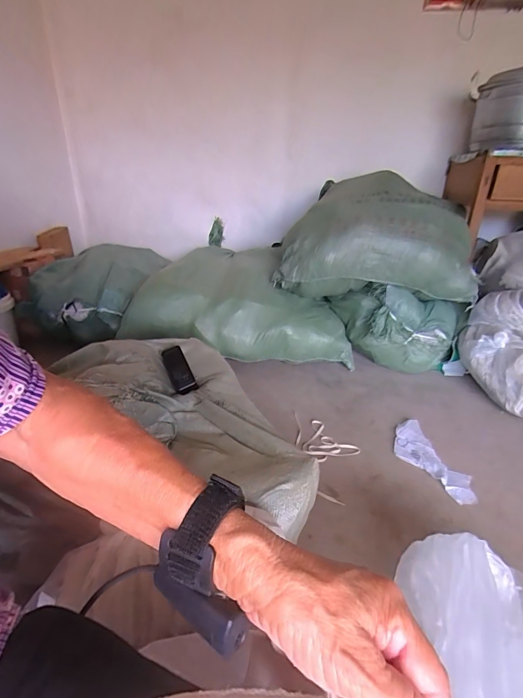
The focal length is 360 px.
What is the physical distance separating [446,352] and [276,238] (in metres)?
1.255

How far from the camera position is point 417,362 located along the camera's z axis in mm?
1385

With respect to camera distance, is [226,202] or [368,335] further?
[226,202]

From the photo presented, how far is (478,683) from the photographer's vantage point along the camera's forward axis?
1.251 ft

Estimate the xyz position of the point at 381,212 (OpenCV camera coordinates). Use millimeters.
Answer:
(466, -530, 1390)

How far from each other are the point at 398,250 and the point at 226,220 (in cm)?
118.5

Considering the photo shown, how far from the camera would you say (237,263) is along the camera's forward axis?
5.786 feet

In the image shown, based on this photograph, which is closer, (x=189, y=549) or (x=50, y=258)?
(x=189, y=549)

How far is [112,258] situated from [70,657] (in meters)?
1.743

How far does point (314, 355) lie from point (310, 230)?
48.4 centimetres

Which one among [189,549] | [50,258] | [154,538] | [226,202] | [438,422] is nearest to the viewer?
[189,549]

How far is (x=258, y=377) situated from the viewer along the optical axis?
55.87 inches

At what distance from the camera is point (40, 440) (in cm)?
23.7

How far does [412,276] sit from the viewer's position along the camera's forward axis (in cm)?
133.8

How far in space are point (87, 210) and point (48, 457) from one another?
246.2cm

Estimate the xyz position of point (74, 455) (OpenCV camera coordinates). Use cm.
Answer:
(-12.2, 6.9, 23.4)

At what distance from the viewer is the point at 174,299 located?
52.46 inches

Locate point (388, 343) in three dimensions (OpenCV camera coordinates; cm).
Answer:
(48.8, -2.0, 137.9)

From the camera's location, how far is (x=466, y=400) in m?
1.291

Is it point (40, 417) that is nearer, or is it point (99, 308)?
point (40, 417)

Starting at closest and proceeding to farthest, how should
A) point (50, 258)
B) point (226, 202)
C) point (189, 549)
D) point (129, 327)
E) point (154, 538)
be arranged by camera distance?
1. point (189, 549)
2. point (154, 538)
3. point (129, 327)
4. point (50, 258)
5. point (226, 202)

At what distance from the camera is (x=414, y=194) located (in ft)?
4.800

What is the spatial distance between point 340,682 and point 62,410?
218 millimetres
